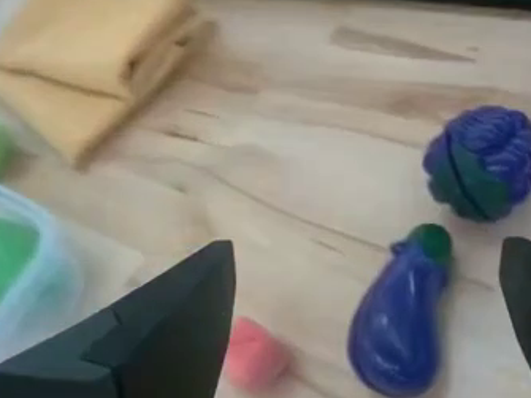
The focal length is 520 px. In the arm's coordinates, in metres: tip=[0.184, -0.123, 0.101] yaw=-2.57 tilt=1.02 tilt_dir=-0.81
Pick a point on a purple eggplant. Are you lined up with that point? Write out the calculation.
Purple eggplant: at (398, 319)
Where the gripper would land, going straight down: (429, 382)
Error right in the image ≈ -0.008 m
Error up in the image ≈ 0.022 m
Image right, in the arm's axes = (cos(yaw), sin(yaw)) = (cos(-2.57), sin(-2.57)) = (-0.841, -0.541)
Image up, in the arm's axes = (-sin(yaw), cos(yaw)) = (0.541, -0.841)
Move = error right × image right + error up × image up = -0.008 × (-0.841, -0.541) + 0.022 × (0.541, -0.841) = (0.019, -0.014) m
Goal = tip + move = (0.184, -0.123) + (0.019, -0.014) = (0.203, -0.137) m
Length of the move = √(0.019² + (-0.014)²) = 0.024 m
Lined up (within 0.02 m)? 0.024 ≥ 0.02, so no
